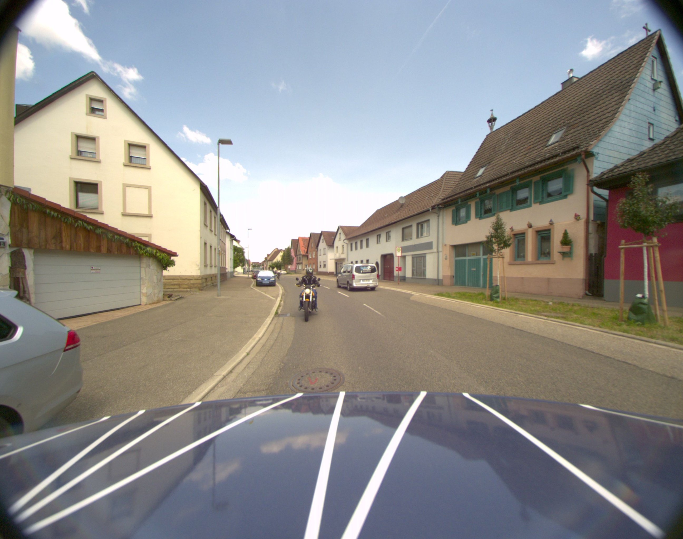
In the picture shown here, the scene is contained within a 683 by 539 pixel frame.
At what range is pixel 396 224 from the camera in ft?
79.7

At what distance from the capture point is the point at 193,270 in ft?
50.1

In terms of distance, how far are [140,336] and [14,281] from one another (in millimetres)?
3061

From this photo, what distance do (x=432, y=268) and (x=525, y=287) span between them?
748cm

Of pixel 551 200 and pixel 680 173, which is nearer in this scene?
pixel 680 173

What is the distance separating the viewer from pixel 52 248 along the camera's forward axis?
6388 mm

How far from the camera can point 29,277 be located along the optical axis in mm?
6029

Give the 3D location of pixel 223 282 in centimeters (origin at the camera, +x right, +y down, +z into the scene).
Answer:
(-1296, 116, 2601)

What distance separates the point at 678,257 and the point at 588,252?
236cm

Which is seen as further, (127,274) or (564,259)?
(564,259)

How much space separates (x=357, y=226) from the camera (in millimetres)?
42380

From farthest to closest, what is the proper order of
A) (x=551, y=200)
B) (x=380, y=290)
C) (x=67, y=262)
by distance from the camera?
(x=380, y=290) → (x=551, y=200) → (x=67, y=262)

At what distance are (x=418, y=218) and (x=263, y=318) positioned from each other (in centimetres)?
1660

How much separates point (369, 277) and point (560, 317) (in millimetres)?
8882

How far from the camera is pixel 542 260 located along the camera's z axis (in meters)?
11.4

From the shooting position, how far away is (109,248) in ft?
26.2

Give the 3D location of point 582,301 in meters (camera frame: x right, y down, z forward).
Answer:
(9.68, 1.19, 9.69)

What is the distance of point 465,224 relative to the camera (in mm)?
15803

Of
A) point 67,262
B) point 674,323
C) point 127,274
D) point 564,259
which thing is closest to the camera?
point 674,323

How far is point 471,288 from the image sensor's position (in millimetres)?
15807

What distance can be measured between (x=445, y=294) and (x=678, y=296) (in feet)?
24.3

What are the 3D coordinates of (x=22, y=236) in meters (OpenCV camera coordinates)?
(-7.73, -0.86, 5.79)

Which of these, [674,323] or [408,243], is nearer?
[674,323]
